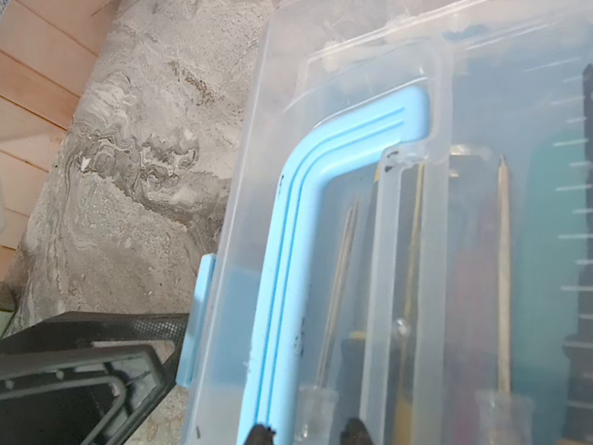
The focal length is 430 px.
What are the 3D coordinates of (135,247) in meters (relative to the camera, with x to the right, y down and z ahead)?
(-0.154, 0.021, 0.418)

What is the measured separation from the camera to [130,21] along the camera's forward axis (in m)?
0.602

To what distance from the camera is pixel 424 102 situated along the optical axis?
11.9 cm

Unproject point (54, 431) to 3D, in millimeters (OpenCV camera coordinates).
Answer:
(-87, 70, 161)

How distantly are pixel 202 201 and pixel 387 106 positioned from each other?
276 mm

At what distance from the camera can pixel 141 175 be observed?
453 mm

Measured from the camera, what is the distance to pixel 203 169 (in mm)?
391

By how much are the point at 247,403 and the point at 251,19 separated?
0.381m

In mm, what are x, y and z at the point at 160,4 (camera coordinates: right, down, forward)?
(-179, -271, 561)

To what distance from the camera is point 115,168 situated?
49.3 centimetres

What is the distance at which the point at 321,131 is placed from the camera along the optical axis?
0.447ft

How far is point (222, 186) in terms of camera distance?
0.368m

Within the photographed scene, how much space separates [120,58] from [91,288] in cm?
31.0

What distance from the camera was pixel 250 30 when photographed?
0.415m

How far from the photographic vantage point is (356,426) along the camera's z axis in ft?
0.303

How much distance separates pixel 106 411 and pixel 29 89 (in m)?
0.637

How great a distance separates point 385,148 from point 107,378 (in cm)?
11.5
